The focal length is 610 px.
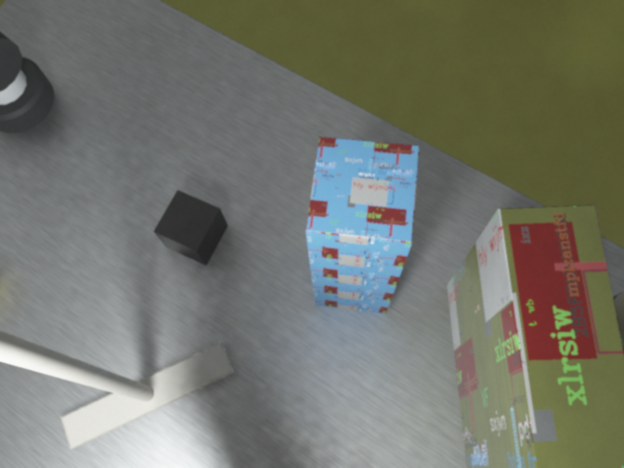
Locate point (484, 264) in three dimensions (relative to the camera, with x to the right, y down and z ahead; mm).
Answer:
(123, 22, 445)

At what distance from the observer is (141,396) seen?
0.519 metres

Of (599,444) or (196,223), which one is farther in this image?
(196,223)

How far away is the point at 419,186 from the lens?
2.039ft

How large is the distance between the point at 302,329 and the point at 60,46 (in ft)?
1.421

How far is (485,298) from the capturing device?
0.446 meters

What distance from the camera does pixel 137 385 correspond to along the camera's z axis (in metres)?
0.503

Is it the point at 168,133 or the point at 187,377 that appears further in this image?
the point at 168,133

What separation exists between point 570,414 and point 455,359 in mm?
201

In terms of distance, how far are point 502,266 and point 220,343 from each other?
276 millimetres

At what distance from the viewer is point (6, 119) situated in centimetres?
62.9

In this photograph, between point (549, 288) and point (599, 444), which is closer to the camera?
point (599, 444)

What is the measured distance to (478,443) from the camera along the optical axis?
19.02 inches

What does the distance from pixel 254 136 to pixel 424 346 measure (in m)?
0.276

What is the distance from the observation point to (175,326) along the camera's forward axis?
0.581 meters

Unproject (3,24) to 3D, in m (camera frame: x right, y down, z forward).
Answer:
(-0.367, -0.249, 0.711)

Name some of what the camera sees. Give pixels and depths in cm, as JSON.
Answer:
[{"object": "box", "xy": [360, 221], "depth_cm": 39.0}, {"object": "block", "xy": [191, 227], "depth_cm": 56.4}]

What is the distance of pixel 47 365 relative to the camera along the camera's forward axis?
0.344m
